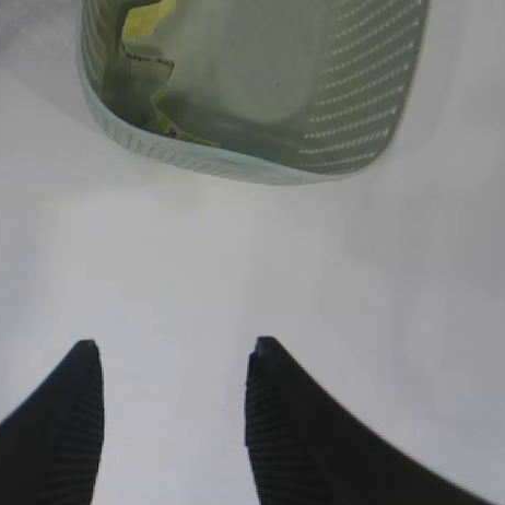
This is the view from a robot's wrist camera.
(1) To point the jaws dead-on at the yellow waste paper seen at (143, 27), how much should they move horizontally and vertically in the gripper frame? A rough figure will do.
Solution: The offset is 1 centimeter left and 6 centimeters up.
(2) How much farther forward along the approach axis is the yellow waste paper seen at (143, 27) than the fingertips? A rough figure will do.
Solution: It's 24 centimeters.
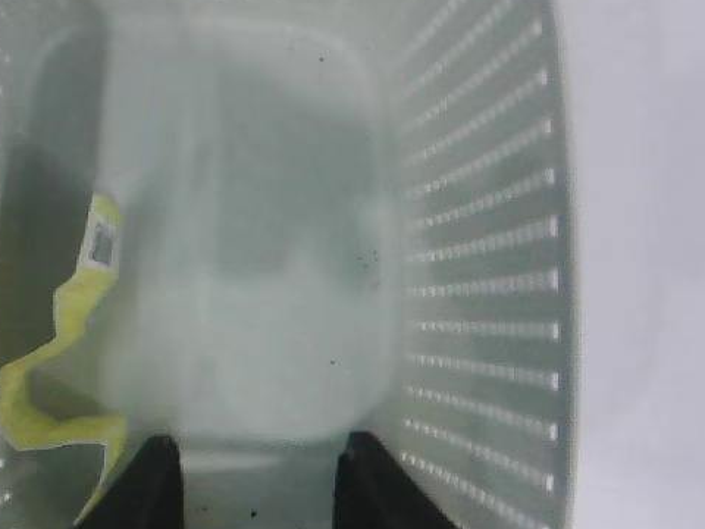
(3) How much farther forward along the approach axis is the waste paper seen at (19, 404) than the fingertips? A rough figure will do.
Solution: It's 9 centimeters.
